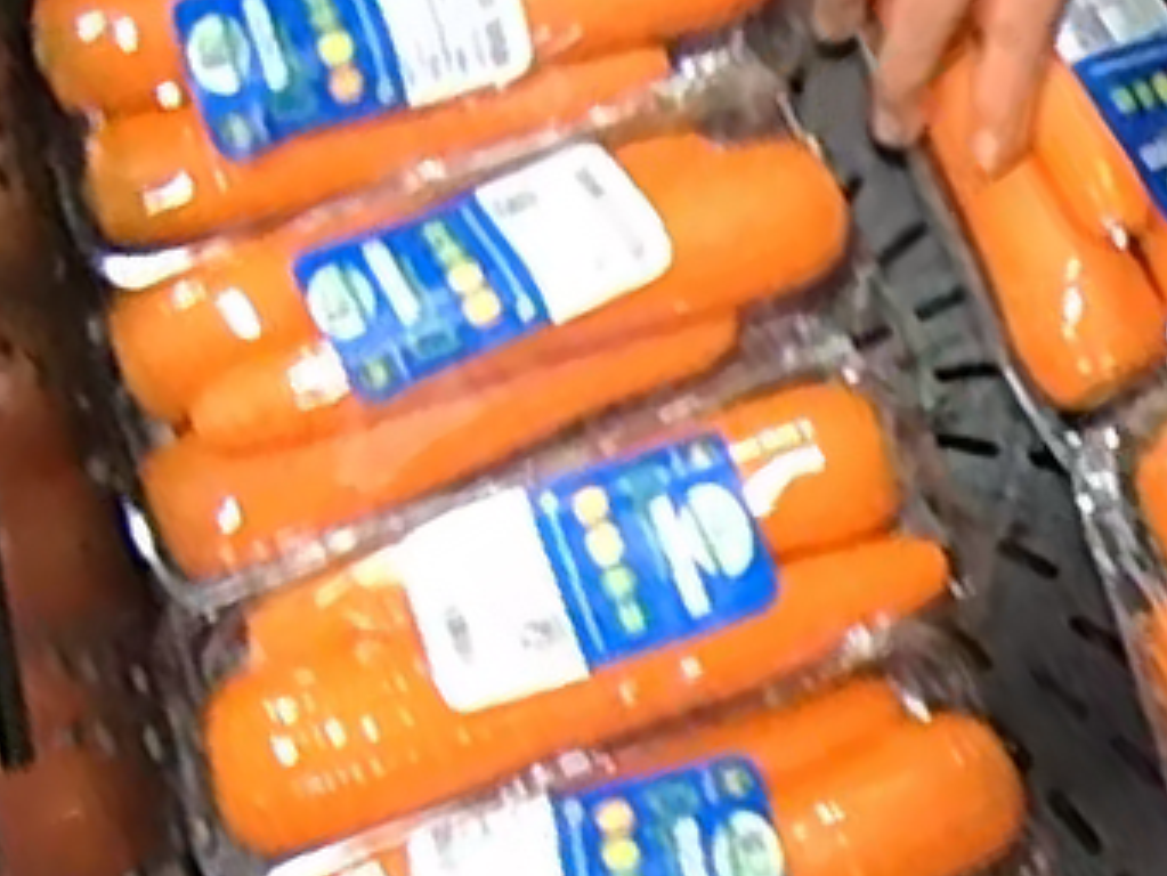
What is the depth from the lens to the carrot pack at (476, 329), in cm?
60.7
